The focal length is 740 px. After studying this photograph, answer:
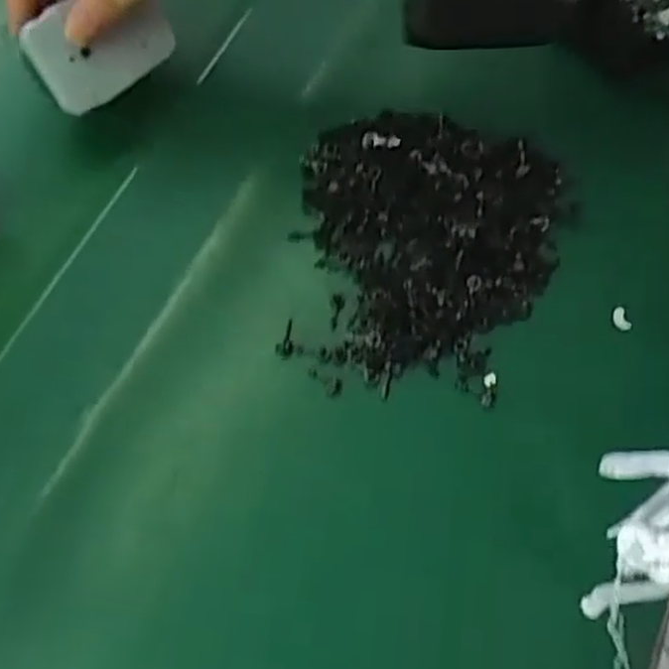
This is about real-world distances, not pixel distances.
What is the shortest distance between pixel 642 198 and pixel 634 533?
8.71 inches

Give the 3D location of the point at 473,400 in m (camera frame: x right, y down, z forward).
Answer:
(0.062, 0.029, 0.331)

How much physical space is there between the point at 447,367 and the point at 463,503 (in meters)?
0.060

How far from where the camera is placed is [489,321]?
13.56 inches

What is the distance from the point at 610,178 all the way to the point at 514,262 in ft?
0.248

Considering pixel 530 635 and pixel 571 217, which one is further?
pixel 571 217

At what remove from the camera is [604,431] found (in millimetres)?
321

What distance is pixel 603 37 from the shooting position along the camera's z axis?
37.0 cm

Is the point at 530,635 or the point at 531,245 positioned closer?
the point at 530,635

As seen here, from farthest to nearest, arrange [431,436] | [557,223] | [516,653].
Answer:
[557,223] → [431,436] → [516,653]

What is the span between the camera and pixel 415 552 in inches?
12.67

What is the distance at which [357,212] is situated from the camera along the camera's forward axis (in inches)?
13.86

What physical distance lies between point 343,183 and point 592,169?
5.00 inches

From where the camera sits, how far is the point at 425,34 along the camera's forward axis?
0.322m

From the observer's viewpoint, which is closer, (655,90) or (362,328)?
(362,328)

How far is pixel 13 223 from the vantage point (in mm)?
360

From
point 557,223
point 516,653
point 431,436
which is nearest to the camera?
point 516,653

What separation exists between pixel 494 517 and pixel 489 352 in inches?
2.87

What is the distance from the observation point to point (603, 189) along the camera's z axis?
0.372 metres

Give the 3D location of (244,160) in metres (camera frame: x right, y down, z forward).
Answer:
(-0.050, -0.098, 0.414)

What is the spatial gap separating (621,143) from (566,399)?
0.462 ft

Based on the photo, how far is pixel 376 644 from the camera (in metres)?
0.309

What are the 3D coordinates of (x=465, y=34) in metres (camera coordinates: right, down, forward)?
(0.057, -0.132, 0.323)
